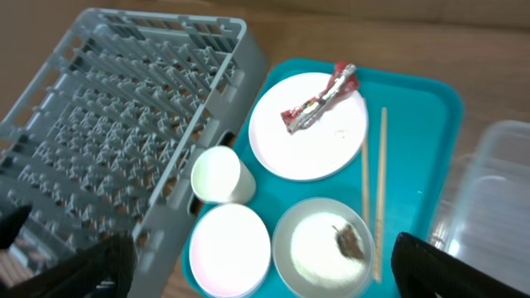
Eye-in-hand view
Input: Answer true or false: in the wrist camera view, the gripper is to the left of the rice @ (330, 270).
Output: true
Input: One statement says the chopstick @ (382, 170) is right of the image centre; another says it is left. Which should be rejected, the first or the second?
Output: the second
